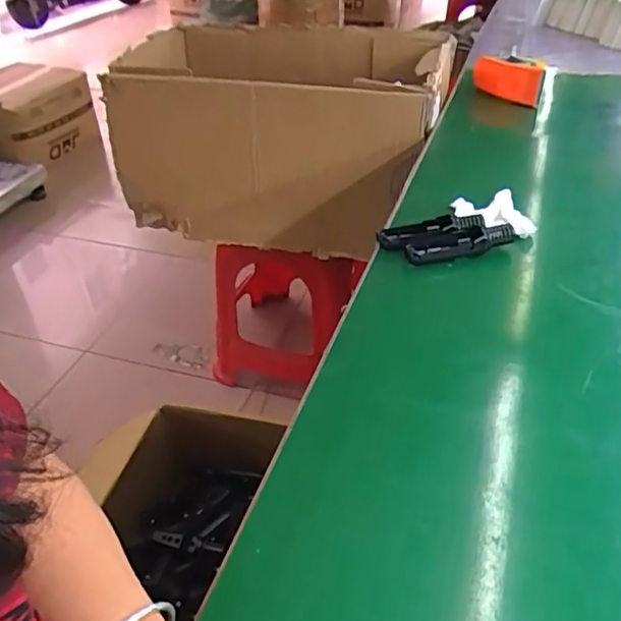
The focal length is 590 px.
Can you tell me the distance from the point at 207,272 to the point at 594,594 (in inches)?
73.70

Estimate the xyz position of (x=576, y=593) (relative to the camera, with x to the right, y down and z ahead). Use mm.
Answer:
(163, 174, 362)

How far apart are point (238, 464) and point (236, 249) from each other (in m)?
0.48

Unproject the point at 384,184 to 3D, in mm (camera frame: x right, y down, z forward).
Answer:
(134, -228, 1069)

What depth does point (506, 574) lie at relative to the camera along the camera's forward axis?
37.3 cm

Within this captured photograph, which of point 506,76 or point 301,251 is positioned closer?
point 506,76

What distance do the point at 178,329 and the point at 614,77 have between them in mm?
1596

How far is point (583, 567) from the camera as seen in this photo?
373mm

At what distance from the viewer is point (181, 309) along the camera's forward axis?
2.18m

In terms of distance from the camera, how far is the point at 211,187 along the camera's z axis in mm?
1183

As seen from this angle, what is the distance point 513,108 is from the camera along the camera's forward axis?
1046 millimetres

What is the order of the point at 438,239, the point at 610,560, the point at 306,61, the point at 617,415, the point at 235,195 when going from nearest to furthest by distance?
the point at 610,560 → the point at 617,415 → the point at 438,239 → the point at 235,195 → the point at 306,61

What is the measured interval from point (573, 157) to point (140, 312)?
1686 mm

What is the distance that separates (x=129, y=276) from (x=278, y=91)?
136.6cm

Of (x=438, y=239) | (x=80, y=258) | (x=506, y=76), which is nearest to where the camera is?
(x=438, y=239)

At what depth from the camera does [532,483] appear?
0.43 metres

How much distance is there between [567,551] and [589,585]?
0.02 metres

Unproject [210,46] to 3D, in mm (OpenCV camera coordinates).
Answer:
(-241, -634, 1412)

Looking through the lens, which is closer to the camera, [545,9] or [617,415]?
[617,415]

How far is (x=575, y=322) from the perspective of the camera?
1.865ft

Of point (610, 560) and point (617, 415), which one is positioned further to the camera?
point (617, 415)

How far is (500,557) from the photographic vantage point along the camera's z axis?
383mm

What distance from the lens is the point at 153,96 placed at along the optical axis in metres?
1.13
